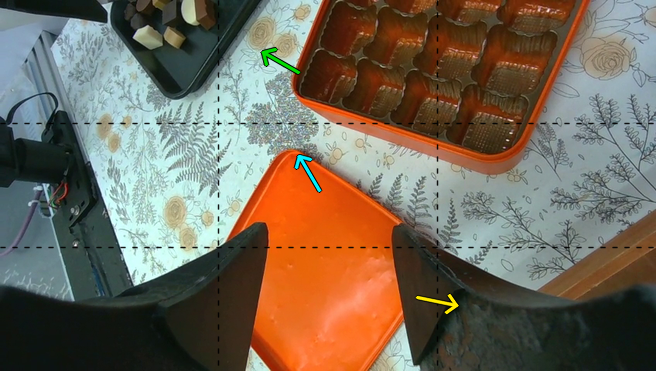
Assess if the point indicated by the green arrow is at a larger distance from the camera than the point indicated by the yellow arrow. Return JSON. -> {"value": true}
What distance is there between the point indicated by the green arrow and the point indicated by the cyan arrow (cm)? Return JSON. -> {"value_cm": 13.7}
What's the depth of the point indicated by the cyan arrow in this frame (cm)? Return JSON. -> {"value_cm": 33.3}
